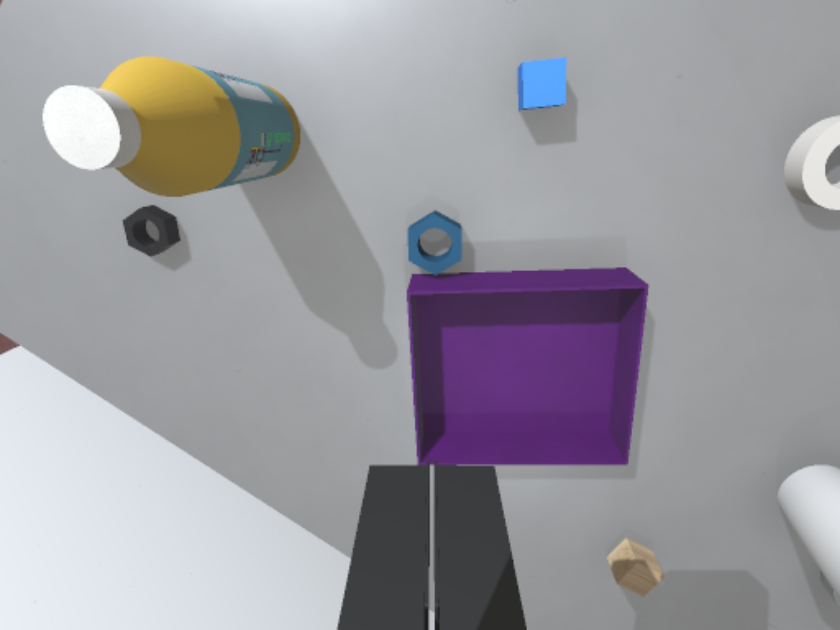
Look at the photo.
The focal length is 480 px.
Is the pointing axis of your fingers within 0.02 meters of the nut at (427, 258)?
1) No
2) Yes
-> 2
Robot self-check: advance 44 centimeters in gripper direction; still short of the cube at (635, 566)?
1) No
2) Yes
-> 1
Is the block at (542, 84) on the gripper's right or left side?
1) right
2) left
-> 1
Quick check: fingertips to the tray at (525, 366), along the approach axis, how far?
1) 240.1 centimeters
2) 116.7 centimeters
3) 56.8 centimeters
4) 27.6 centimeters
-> 4
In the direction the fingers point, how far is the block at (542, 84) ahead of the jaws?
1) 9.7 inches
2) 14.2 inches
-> 1
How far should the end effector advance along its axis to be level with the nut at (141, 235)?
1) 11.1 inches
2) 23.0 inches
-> 1
